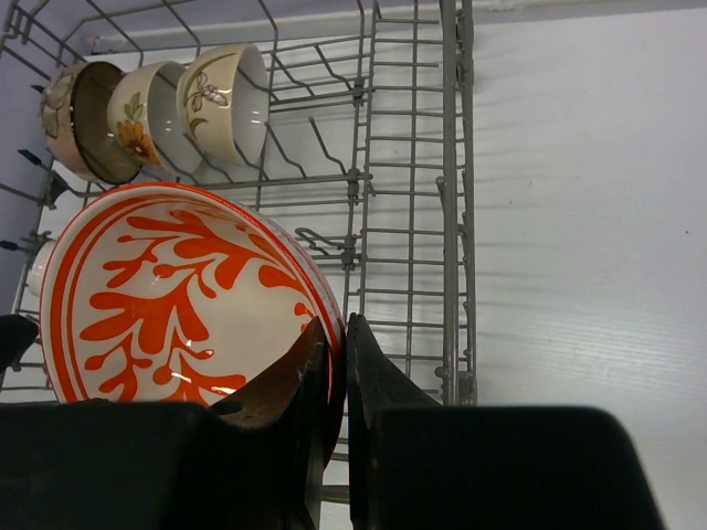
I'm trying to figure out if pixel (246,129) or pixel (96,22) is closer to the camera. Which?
Pixel (246,129) is closer to the camera.
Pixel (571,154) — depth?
42.6 cm or so.
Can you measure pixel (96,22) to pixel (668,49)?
The distance is about 65.3 cm.
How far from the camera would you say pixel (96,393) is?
It's about 16.9 cm away.
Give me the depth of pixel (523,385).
It's 39.6 cm away.
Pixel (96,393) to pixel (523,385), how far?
Roughly 34.6 cm in a straight line.
